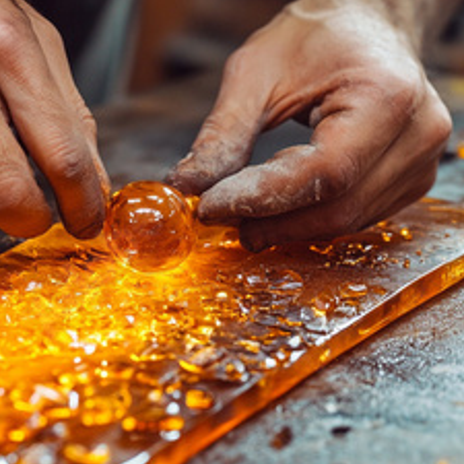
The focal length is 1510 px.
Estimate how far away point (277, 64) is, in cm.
63.3
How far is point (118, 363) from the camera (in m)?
0.499
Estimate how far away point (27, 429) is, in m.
0.466
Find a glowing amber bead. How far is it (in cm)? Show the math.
Location: (149, 227)
Edge pixels: (116, 192), (184, 258)
Apparent size = √((184 − 116)² + (258 − 192)²) = 95 px
True size ≈ 3.5 cm
Depth = focal length × true size / apparent size = 1510 × 3.5 / 95 = 55.6 cm
